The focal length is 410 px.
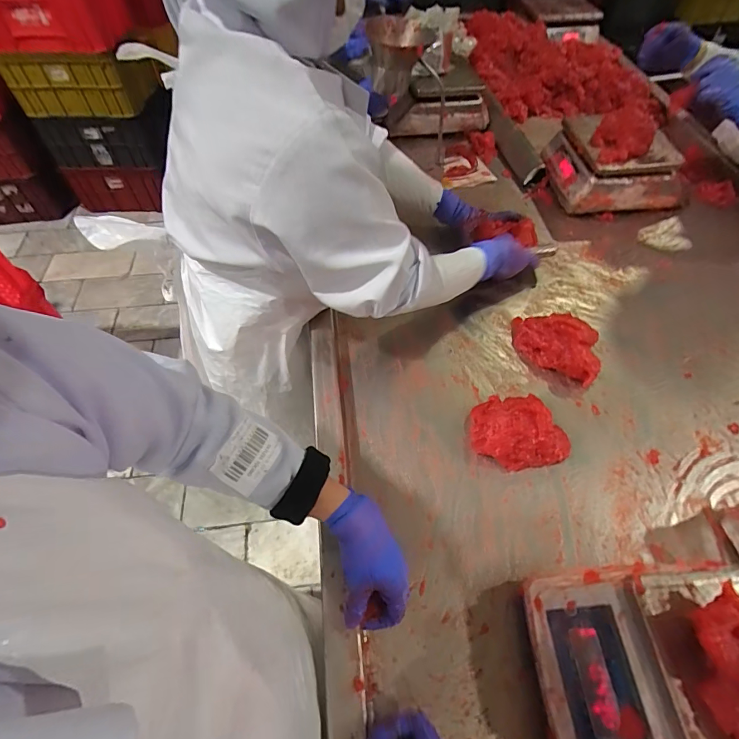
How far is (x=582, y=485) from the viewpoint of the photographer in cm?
59.1

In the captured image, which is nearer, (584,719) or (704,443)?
(584,719)

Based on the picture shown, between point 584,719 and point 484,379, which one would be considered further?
point 484,379

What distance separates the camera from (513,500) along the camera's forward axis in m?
0.570

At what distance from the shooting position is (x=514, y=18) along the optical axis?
133.7 centimetres

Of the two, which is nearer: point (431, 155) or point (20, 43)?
point (431, 155)

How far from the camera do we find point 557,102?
117.4cm

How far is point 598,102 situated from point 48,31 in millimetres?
2182

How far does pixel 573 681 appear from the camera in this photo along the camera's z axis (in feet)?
1.352

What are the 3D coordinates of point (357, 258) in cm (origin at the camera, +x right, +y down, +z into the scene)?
(-1.5, -13.6, 50.3)

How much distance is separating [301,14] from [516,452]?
0.569m

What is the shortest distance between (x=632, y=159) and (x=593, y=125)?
153 mm

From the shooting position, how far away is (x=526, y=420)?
576 mm

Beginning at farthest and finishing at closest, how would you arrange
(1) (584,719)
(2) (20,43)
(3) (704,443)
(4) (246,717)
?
(2) (20,43)
(3) (704,443)
(1) (584,719)
(4) (246,717)

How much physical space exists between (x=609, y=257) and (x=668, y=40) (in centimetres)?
53.5

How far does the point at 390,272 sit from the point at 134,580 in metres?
0.422

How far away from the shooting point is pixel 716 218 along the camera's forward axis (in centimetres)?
89.7

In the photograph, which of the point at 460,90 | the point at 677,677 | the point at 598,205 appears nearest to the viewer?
the point at 677,677

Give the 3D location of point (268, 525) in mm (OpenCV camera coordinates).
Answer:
(-319, 496, 1303)

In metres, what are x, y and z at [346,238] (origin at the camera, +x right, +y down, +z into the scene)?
(-0.028, -0.156, 0.490)

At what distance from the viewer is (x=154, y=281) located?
1.906 metres

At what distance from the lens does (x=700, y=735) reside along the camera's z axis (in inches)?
12.84

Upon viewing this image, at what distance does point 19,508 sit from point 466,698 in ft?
1.613
